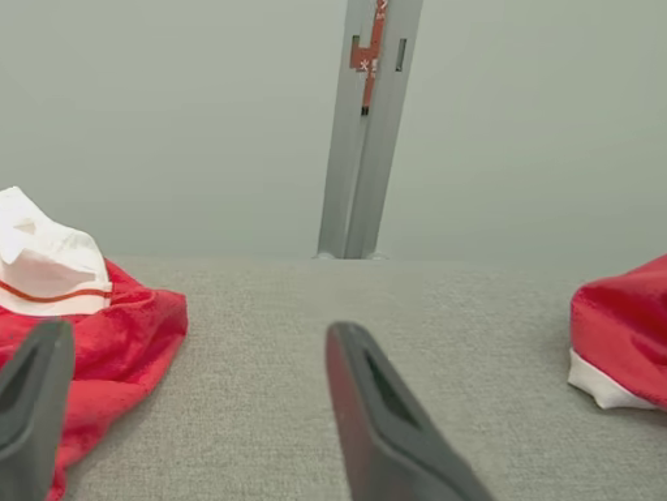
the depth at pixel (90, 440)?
About 25.5 cm from the camera.
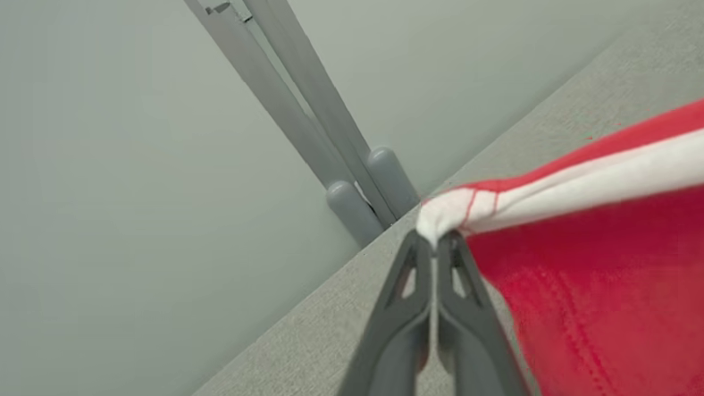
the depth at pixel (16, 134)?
About 39.6 cm from the camera.
